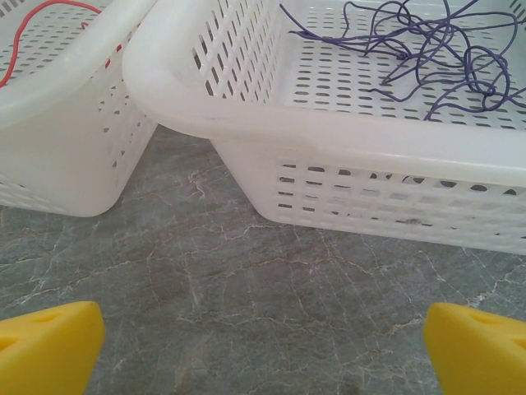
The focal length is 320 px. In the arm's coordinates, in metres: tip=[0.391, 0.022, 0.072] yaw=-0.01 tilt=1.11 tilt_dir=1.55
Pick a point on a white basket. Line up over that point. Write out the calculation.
White basket: pixel (76, 136)
Where the gripper would land: (262, 363)
Gap right in the image ≈ -0.073 m
Gap up in the image ≈ 0.066 m
Image right, in the arm's axes = (cos(yaw), sin(yaw)) = (cos(-0.01), sin(-0.01)) = (1.000, -0.010)
Image up, in the arm's axes = (-sin(yaw), cos(yaw)) = (0.010, 1.000)
Move = gap right × image right + gap up × image up = -0.073 × (1.000, -0.010) + 0.066 × (0.010, 1.000) = (-0.072, 0.067) m
New position = tip + move = (0.391, 0.022) + (-0.072, 0.067) = (0.319, 0.089) m
Length of the move = √((-0.072)² + 0.067²) = 0.098 m
Lined up before the move (within 0.02 m)? 0.098 ≥ 0.02, so no
